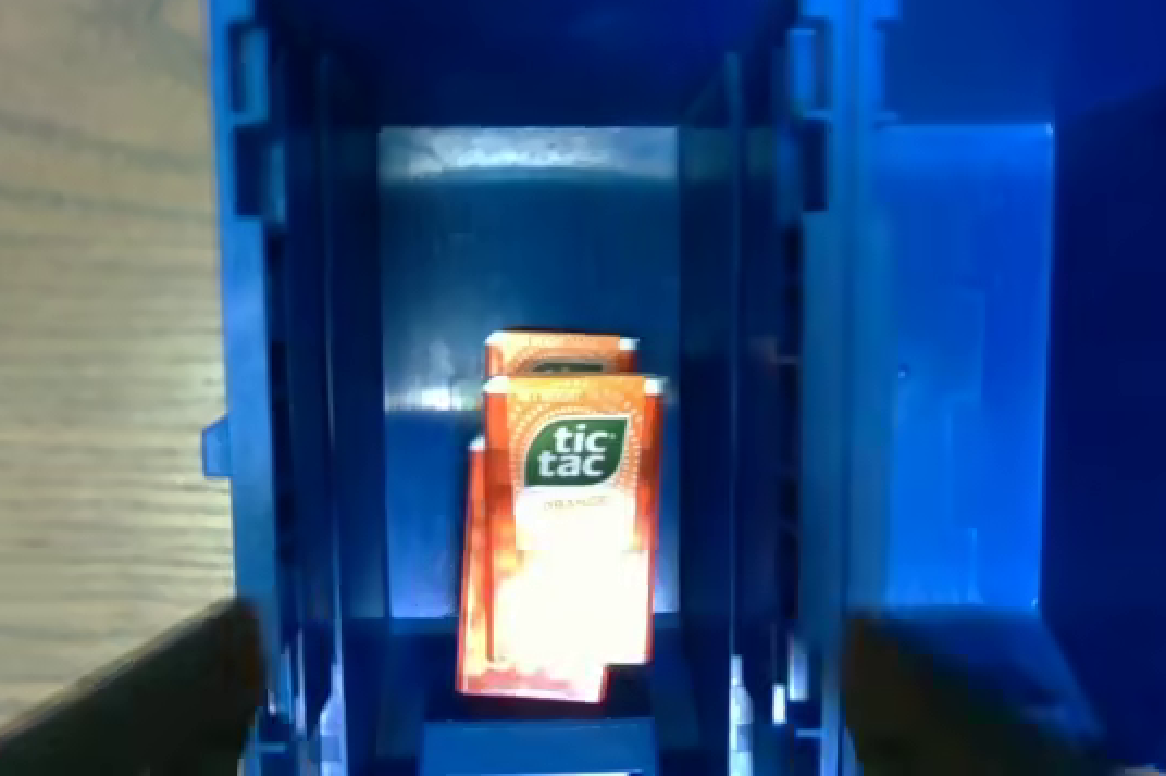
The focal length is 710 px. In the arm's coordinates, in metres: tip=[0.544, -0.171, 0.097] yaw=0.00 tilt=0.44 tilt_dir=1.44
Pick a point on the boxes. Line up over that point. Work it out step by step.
Boxes: pixel (551, 659)
Spot straight below the gripper: (525, 543)
Error right in the image ~ 0.007 m
Error up in the image ~ -0.028 m
Image right, in the arm's axes = (cos(yaw), sin(yaw)) = (cos(0.00), sin(0.00)) = (1.000, 0.000)
Image up, in the arm's axes = (-sin(yaw), cos(yaw)) = (0.000, 1.000)
Move = error right * image right + error up * image up = 0.007 * (1.000, 0.000) + (-0.028) * (0.000, 1.000) = (0.007, -0.028) m
Target = tip + move = (0.544, -0.171) + (0.007, -0.028) = (0.551, -0.199) m
Length of the move = sqrt(0.007**2 + (-0.028)**2) = 0.029 m
Lined up to begin with (within 0.02 m)? 0.029 >= 0.02, so no
